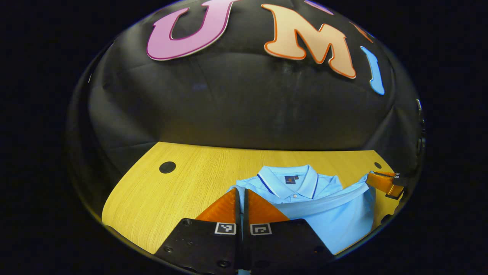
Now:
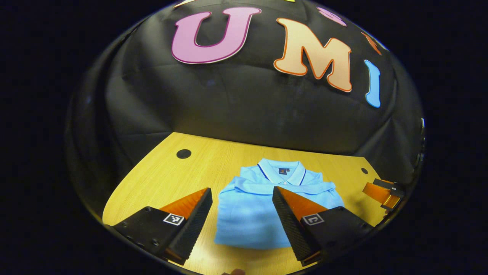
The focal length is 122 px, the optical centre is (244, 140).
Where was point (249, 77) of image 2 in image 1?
[235, 66]
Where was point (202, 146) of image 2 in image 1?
[189, 156]
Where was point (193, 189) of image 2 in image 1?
[178, 211]
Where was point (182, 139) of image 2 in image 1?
[166, 149]
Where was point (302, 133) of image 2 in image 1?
[308, 130]
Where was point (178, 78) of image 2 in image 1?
[155, 79]
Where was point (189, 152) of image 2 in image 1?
[173, 164]
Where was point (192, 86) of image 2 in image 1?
[170, 85]
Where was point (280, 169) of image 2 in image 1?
[286, 177]
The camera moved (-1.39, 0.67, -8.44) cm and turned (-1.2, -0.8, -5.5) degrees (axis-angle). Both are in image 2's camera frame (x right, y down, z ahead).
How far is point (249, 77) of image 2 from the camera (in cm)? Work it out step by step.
Match in image 1: (235, 66)
Lens distortion: too large to triangulate
Depth ≈ 33.7 cm
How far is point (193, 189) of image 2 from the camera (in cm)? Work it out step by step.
Match in image 1: (178, 211)
Lens distortion: too large to triangulate
Depth ≈ 25.8 cm
